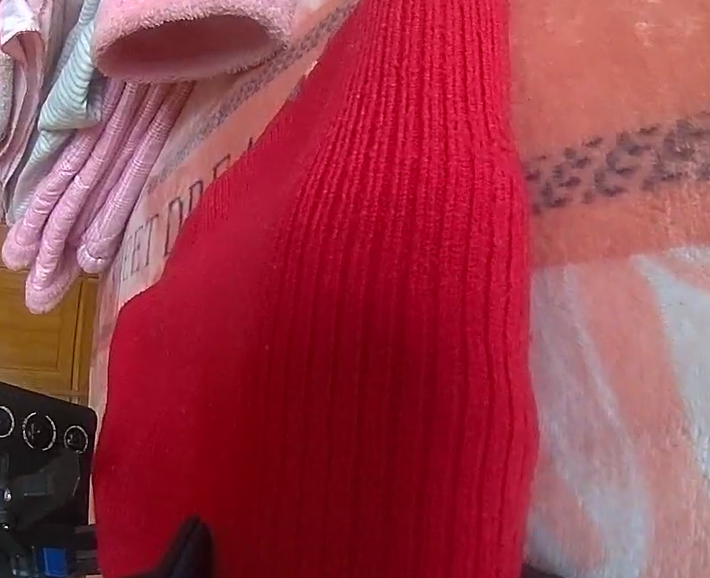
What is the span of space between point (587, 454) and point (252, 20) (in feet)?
0.719

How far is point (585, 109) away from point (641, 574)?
89mm

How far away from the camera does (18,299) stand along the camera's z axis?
1.435 meters

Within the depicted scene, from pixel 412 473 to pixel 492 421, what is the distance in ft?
0.049

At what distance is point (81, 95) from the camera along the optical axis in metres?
0.319

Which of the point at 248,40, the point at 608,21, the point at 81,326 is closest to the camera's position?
the point at 608,21

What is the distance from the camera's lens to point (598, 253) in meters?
0.092

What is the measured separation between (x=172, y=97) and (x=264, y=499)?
0.362 meters

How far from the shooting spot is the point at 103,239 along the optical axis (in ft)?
1.542

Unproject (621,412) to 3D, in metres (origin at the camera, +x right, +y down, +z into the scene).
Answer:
(0.047, 0.020, 0.082)

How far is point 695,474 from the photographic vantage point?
6.8cm

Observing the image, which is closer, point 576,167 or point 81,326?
point 576,167

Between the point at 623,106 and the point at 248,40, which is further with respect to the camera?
the point at 248,40

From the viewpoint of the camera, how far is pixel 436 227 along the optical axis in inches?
3.47

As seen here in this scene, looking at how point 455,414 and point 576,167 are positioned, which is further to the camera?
point 576,167

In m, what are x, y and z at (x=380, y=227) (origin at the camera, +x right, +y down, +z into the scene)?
(0.004, -0.011, 0.090)

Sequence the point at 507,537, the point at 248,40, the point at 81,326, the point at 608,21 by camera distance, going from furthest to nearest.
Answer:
1. the point at 81,326
2. the point at 248,40
3. the point at 608,21
4. the point at 507,537

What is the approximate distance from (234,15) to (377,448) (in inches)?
8.73

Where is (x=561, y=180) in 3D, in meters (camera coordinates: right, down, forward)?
(0.042, -0.024, 0.101)

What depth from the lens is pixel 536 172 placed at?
10.6cm

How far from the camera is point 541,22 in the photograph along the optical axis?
11.1 centimetres

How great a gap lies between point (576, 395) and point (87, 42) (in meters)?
0.360

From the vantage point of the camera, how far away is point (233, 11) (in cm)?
20.2
